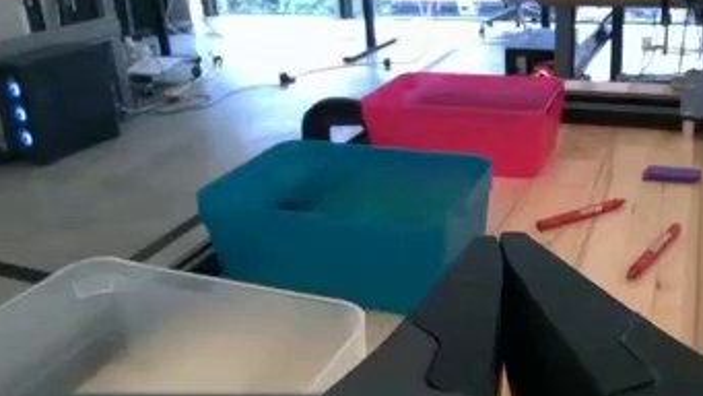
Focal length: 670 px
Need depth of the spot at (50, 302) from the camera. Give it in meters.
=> 0.381 meters
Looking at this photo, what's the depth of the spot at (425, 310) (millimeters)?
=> 78 millimeters
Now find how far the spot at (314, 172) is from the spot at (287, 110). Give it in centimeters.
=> 303.1 centimeters
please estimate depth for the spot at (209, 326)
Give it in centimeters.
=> 38.6 centimeters
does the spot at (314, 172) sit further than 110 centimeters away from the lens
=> no
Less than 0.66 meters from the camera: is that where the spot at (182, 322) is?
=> yes
